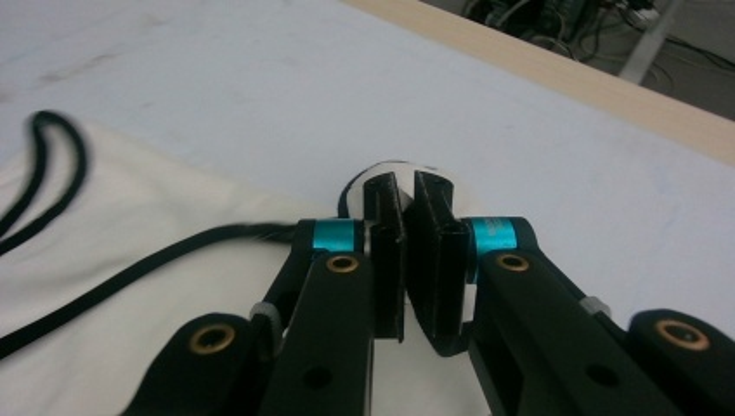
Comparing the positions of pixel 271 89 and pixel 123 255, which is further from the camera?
pixel 271 89

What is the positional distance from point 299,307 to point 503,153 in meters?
0.21

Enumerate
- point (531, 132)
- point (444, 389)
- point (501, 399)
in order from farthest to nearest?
point (531, 132), point (444, 389), point (501, 399)

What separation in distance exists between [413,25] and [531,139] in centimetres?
18.1

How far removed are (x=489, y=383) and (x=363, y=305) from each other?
33mm

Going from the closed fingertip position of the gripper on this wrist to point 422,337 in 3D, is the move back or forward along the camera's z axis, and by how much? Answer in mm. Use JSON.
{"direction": "forward", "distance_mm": 63}

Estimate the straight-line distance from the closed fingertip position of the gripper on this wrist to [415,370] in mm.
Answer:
87

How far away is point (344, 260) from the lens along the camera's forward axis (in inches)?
2.94

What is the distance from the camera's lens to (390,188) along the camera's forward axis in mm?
110

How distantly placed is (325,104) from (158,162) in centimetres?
11.7

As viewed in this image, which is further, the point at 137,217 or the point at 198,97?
the point at 198,97

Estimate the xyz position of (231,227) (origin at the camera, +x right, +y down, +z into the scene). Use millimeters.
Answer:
(-76, 11, 210)

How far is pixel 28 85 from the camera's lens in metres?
0.29

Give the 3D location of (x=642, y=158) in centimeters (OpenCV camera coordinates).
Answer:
(17.0, -3.0, 23.2)

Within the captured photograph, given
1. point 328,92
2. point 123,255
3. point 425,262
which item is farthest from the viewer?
point 328,92

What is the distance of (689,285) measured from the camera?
0.609 feet

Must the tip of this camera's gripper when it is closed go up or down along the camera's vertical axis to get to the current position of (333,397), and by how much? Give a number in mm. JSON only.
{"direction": "down", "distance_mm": 16}

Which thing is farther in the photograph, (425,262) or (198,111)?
(198,111)

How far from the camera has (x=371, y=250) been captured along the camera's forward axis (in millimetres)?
87

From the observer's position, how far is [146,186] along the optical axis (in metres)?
0.23

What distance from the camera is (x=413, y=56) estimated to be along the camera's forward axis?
11.72 inches

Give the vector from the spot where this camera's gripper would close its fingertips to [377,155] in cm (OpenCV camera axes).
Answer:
(-0.2, -4.0, 12.7)

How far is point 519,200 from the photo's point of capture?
0.22 metres

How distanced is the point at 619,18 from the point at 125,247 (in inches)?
75.31

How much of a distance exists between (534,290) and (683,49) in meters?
1.86

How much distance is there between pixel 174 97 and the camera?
0.917 feet

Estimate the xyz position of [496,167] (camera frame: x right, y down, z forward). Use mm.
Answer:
(80, -25, 231)
